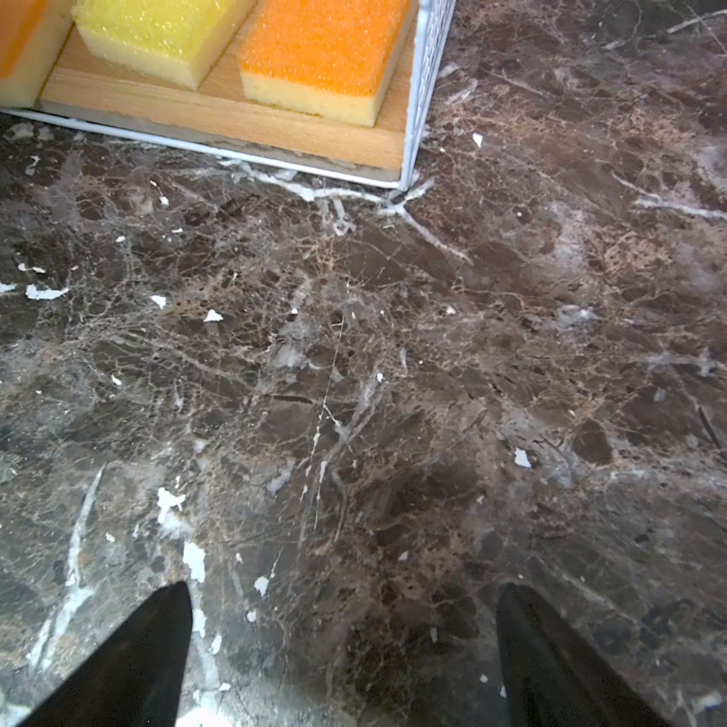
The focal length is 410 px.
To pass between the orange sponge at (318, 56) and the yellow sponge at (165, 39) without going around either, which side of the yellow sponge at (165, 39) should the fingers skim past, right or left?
right
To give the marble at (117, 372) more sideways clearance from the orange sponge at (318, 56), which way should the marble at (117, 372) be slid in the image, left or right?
left
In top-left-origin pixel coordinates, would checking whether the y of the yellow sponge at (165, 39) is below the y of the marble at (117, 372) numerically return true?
yes
